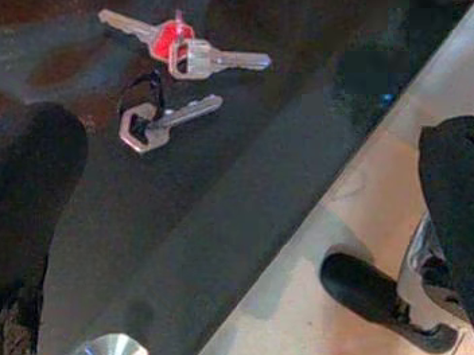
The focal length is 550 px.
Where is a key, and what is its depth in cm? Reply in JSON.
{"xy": [195, 59], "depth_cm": 25.5}
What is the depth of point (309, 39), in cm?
26.4
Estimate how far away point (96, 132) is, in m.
0.242
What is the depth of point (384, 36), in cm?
26.6
